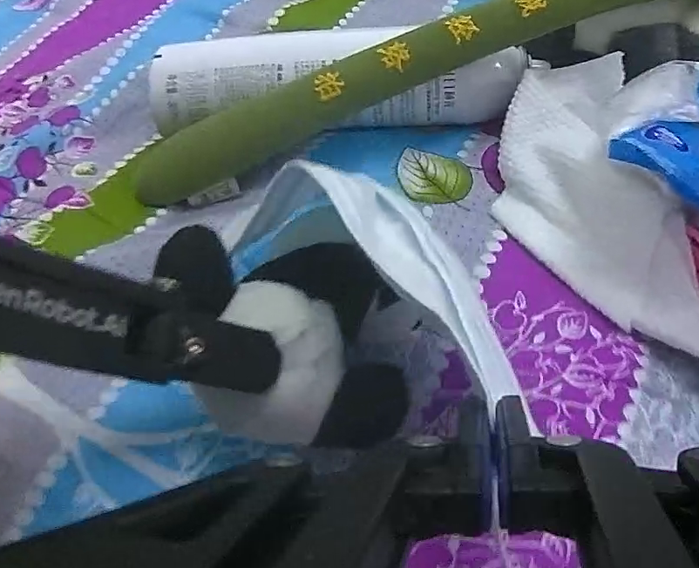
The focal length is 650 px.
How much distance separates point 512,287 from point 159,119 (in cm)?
22.3

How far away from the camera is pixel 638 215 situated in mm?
259

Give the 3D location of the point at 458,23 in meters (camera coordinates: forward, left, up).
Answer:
(0.304, -0.051, 0.131)

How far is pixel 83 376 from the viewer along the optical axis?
0.874ft

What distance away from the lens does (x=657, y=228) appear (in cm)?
25.0

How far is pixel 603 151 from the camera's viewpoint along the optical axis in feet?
0.936

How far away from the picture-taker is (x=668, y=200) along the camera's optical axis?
9.67 inches

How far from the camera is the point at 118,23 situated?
48.9 centimetres

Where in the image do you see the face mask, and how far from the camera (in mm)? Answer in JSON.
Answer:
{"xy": [387, 215], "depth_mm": 165}

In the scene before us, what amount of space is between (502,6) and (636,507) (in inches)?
11.35

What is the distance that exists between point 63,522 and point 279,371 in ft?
0.383

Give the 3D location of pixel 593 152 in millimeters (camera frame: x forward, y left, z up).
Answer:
(290, -115, 63)

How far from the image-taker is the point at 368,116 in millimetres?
348

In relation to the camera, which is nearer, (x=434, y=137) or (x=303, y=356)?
(x=303, y=356)

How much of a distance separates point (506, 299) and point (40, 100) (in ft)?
1.145

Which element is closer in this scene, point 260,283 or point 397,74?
point 260,283

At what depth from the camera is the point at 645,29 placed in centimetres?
30.2

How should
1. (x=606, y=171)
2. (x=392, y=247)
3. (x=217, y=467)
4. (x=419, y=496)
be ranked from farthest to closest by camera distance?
(x=606, y=171) > (x=217, y=467) > (x=392, y=247) > (x=419, y=496)
